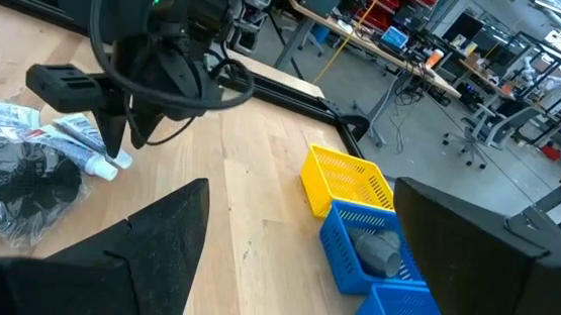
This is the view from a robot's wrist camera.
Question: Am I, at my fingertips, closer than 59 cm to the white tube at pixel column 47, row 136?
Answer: Yes

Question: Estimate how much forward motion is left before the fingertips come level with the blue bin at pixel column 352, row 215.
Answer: 0.299 m

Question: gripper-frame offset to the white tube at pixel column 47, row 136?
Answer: 0.244 m left / 0.065 m down / 0.221 m forward

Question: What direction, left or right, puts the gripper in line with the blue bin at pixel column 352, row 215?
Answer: Right

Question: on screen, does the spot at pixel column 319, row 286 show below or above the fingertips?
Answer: Below

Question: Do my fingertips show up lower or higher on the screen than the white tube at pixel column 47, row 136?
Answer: Lower

